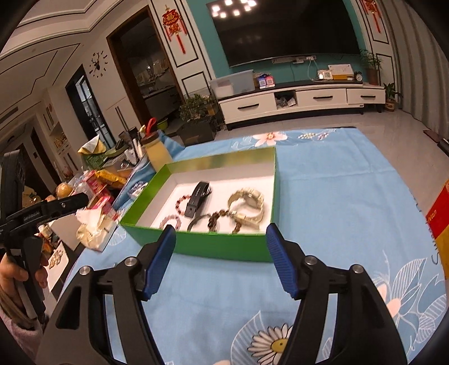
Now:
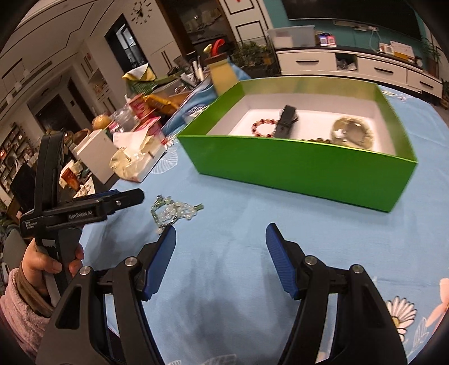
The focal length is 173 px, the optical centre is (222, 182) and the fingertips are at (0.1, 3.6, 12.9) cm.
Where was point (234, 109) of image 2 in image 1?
[164, 186]
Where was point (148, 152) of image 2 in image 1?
[104, 228]
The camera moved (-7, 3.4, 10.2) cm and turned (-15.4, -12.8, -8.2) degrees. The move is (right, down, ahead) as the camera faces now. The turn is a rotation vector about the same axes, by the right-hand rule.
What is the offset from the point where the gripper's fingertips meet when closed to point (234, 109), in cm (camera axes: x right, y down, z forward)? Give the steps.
In image 1: (164, 186)
Lens distortion: too large to triangulate
Depth ≈ 31.9 cm
Right of the camera ≈ 2.5 cm
Down from the camera ≈ -14.4 cm
Offset = (right, down, depth) − fingertips = (2.5, -14.4, 31.9) − (0.1, 3.6, 12.9) = (2.4, -18.0, 19.0) cm
Between the fingers? no
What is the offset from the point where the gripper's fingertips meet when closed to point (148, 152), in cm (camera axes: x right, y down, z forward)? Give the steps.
In image 1: (104, 228)
Lens distortion: too large to triangulate
Depth ≈ 32.0 cm
Right of the camera ≈ -14.7 cm
Down from the camera ≈ -5.9 cm
Offset = (right, down, depth) − fingertips = (-14.7, -5.9, 32.0) − (0.1, 3.6, 12.9) = (-14.8, -9.5, 19.1) cm
Between the fingers? no
